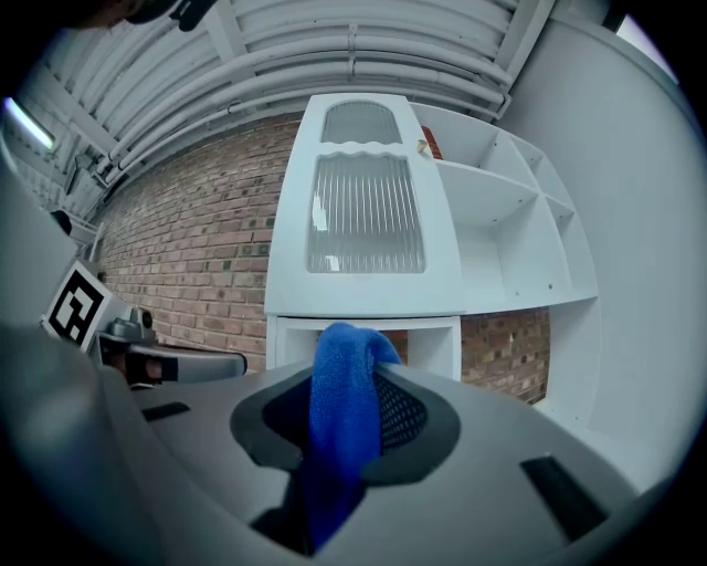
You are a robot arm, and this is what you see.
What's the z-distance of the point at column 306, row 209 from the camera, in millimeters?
253 millimeters
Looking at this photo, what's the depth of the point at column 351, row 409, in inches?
3 inches
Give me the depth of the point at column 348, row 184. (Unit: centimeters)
27 centimeters
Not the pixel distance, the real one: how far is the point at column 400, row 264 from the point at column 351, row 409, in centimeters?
20 centimeters
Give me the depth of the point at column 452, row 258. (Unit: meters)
0.23 meters
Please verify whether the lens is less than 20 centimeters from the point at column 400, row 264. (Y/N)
N
